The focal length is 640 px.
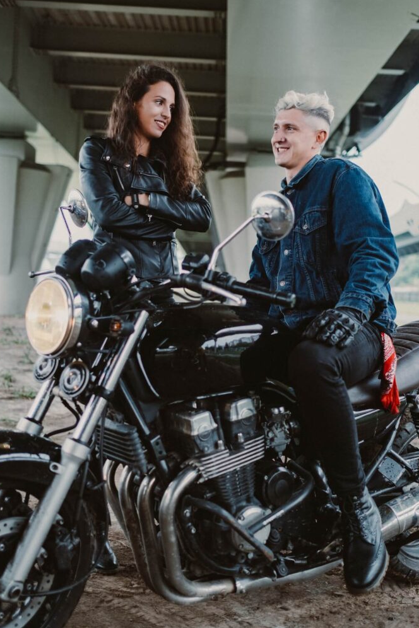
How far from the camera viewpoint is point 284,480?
2543mm

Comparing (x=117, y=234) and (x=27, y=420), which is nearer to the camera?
(x=27, y=420)

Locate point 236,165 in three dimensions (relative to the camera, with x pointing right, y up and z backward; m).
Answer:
(0.87, 4.81, -20.59)

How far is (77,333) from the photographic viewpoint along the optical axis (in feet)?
6.59

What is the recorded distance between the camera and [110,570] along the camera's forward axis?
2.99m

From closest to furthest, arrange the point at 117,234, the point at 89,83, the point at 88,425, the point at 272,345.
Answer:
the point at 88,425 → the point at 272,345 → the point at 117,234 → the point at 89,83

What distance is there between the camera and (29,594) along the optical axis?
198 cm

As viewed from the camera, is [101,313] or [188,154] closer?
[101,313]

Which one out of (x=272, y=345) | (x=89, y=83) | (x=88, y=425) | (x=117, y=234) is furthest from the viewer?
(x=89, y=83)

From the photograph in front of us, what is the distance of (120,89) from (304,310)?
5.84 feet

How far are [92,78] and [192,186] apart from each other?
13.4m

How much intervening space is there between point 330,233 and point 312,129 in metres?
0.51

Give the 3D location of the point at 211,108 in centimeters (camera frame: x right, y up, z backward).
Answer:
(4, 572, -1763)

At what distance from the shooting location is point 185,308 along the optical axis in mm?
2410

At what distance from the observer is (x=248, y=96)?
1276 centimetres

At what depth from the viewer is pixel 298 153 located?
2927 millimetres

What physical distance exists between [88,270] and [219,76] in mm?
14284

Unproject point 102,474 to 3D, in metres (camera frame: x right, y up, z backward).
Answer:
(-0.37, -0.55, -2.20)

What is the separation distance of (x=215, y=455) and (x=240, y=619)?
85cm

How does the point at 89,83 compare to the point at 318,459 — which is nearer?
the point at 318,459

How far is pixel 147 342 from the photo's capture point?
2301 mm

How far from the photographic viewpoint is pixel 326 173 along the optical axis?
2852 mm

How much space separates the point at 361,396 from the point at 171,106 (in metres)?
2.02
